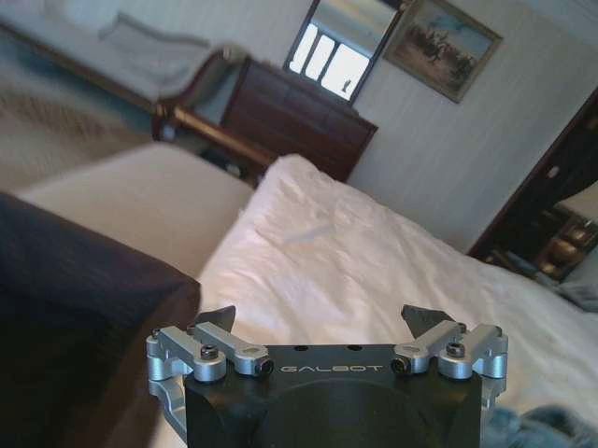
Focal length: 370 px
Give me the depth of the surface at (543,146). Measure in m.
~3.408 metres
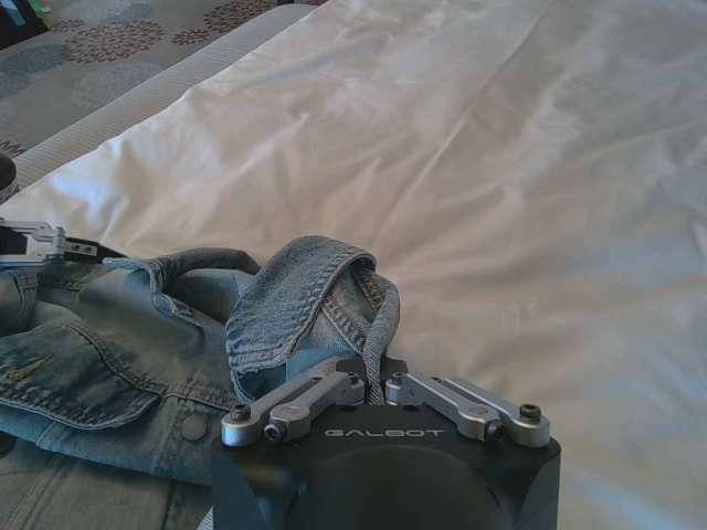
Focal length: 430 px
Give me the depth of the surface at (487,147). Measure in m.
~0.567 metres
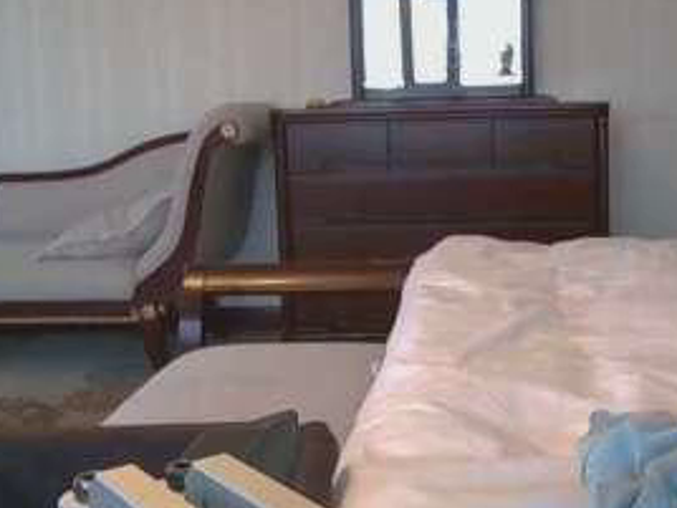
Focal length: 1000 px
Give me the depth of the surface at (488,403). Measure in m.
~0.937 metres
